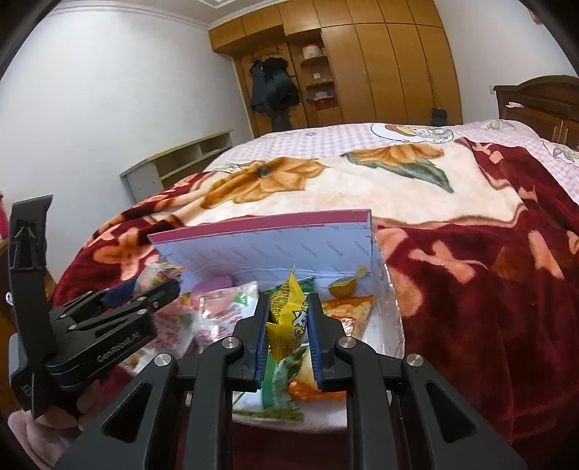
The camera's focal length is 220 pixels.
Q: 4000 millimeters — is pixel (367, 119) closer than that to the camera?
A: Yes
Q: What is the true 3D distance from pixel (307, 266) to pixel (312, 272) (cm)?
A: 1.1 centimeters
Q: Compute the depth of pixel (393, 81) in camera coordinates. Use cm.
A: 189.5 centimeters
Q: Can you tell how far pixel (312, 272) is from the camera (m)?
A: 0.247 meters
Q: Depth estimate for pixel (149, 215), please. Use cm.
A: 47.7 centimeters
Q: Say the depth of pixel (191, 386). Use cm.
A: 6.3 centimeters
